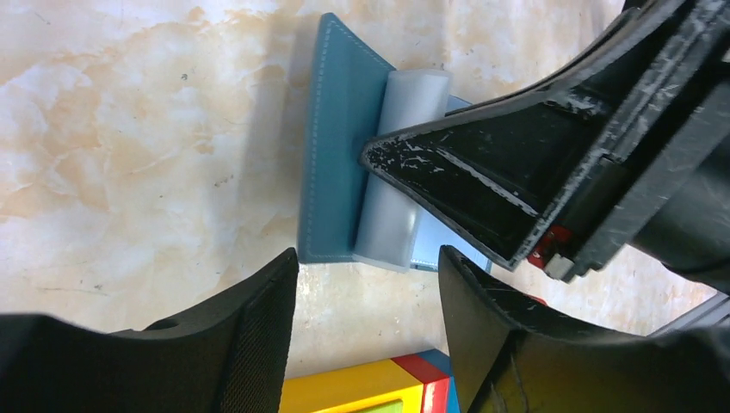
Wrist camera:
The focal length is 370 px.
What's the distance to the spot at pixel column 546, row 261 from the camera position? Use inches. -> 5.4
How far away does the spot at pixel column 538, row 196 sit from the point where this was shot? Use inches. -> 5.4
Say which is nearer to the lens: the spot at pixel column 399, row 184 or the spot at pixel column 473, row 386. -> spot at pixel column 473, row 386
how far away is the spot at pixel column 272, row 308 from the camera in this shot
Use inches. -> 4.1
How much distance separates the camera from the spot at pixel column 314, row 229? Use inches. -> 5.9
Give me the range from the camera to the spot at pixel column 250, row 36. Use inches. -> 6.4
